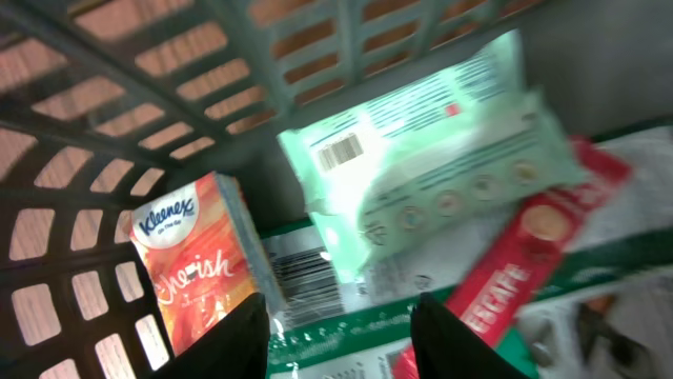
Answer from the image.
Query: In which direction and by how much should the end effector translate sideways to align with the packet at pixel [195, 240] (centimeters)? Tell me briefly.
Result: 6.4 centimeters to the left, roughly.
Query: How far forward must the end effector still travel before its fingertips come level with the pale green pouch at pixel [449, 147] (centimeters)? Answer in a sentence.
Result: I'd say 8.7 centimeters.
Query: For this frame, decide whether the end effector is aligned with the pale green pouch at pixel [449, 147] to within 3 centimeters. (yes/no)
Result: no
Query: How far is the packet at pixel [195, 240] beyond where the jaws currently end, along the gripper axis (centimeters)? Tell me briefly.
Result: 5.8 centimeters ahead.
